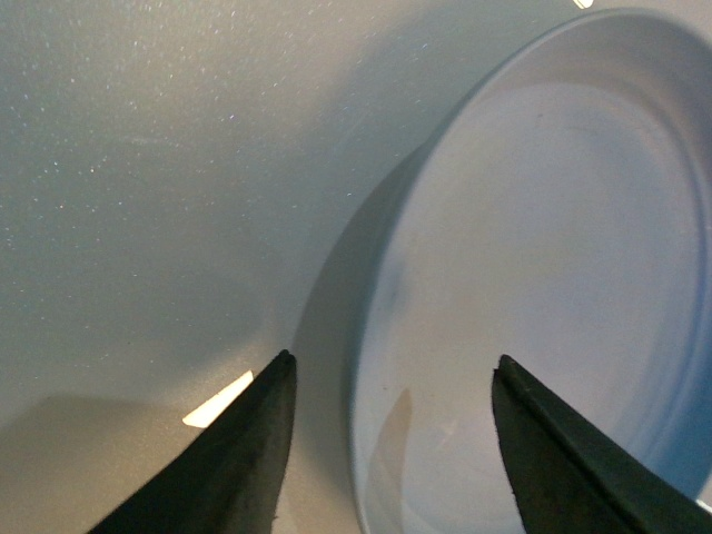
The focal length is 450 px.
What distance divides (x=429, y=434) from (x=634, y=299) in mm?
110

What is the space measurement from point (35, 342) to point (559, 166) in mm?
153

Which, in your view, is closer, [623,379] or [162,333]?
[162,333]

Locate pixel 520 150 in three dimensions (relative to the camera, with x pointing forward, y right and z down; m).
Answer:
(0.135, 0.050, -0.037)

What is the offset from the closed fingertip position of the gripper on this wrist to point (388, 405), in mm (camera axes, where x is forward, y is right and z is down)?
(25, 1, 16)

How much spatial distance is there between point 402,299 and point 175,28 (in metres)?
0.086

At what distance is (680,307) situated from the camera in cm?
19.5

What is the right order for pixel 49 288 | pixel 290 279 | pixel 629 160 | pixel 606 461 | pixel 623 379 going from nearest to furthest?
pixel 606 461, pixel 49 288, pixel 290 279, pixel 629 160, pixel 623 379

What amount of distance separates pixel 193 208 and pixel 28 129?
0.035m

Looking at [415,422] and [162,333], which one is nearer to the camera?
[162,333]

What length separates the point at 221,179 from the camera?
0.109 m

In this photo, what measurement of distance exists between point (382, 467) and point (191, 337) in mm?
66

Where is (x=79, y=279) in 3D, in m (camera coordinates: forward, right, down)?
(0.098, -0.062, 0.002)

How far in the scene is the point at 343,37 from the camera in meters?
0.119

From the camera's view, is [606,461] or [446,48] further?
[446,48]

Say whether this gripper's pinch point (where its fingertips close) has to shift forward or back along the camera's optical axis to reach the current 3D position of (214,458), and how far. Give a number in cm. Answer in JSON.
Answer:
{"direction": "back", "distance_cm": 3.2}

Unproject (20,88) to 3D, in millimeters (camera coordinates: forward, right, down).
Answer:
(89, -68, -37)

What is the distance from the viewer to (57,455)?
101 mm

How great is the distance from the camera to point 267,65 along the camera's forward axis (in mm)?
111

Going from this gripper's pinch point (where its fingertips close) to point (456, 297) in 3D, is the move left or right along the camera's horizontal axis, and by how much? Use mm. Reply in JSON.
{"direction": "right", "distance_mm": 21}

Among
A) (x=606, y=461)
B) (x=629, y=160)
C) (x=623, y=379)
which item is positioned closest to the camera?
(x=606, y=461)

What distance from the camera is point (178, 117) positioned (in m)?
0.103

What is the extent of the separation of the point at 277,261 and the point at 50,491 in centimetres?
7.4

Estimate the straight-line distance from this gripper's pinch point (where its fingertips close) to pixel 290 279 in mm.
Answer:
37

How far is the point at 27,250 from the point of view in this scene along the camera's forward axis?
9.3cm

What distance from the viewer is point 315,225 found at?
121 millimetres

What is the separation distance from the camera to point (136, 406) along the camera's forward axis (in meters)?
0.107
